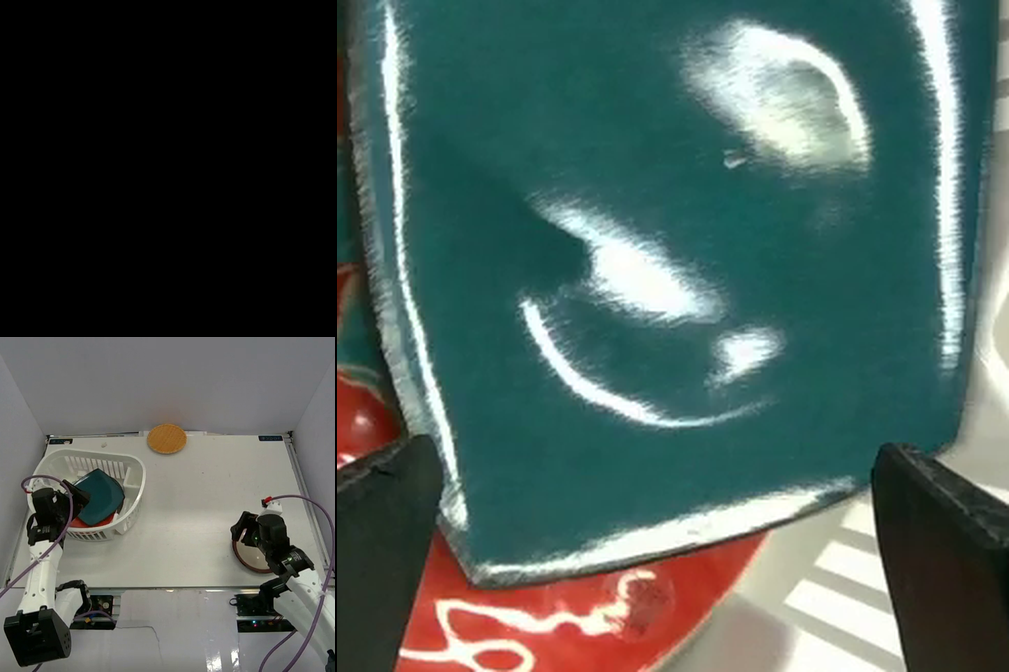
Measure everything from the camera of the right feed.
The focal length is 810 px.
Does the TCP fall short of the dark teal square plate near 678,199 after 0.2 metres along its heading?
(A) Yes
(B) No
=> (B)
